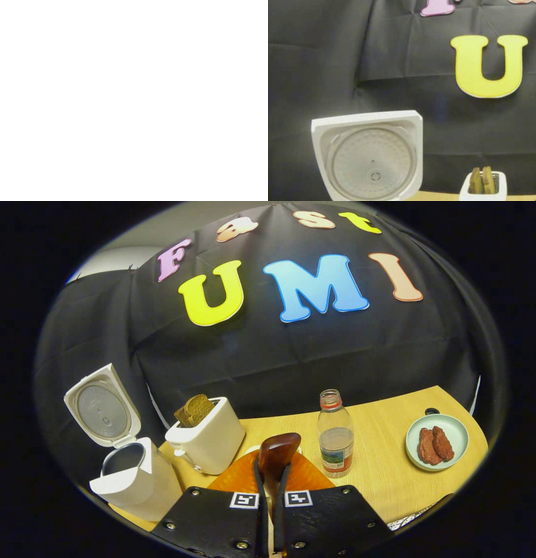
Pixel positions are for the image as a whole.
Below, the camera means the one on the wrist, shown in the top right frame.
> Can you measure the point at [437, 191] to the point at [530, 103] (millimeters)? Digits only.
655
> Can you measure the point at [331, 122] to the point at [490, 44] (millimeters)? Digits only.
779
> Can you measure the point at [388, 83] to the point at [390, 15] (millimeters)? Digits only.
458
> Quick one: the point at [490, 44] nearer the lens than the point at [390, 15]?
Yep
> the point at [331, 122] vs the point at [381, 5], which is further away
point at [381, 5]
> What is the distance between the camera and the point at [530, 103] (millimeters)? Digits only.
728
